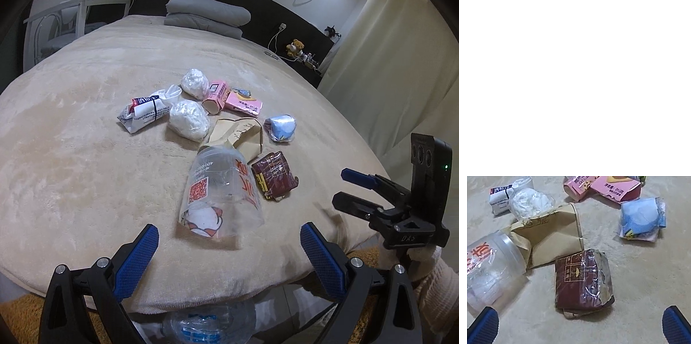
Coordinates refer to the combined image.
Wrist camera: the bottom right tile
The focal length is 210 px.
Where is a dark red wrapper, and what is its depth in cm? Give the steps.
Pixel: (583, 281)
Endpoints: (576, 252), (587, 313)
Span in pixels = √((587 − 576)² + (313 − 252)²) = 62 px
Real span ≈ 5.9 cm
Distance from the camera = focal length × real span ÷ span in pixels = 210 × 5.9 ÷ 62 = 20.0 cm
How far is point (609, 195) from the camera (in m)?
0.264
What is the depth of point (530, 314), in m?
0.208
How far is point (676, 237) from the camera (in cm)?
22.6
